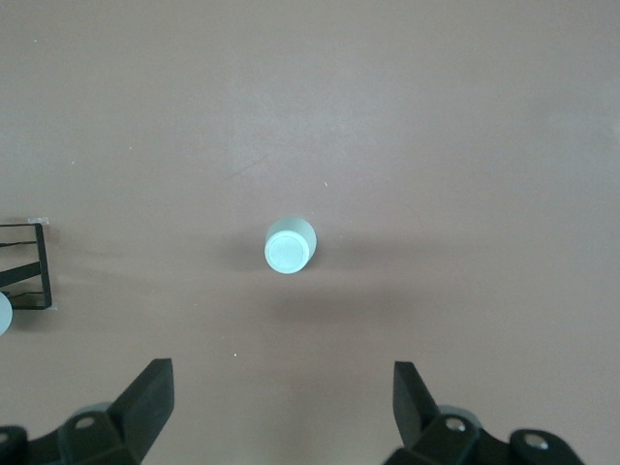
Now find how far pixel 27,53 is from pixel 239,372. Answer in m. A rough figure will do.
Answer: 0.56
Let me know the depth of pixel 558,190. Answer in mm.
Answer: 542
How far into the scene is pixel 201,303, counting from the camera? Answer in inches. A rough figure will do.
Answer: 23
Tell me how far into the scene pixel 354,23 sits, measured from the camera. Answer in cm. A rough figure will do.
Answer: 51
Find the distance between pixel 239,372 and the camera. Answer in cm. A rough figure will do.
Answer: 59
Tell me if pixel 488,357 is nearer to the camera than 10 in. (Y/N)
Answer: N
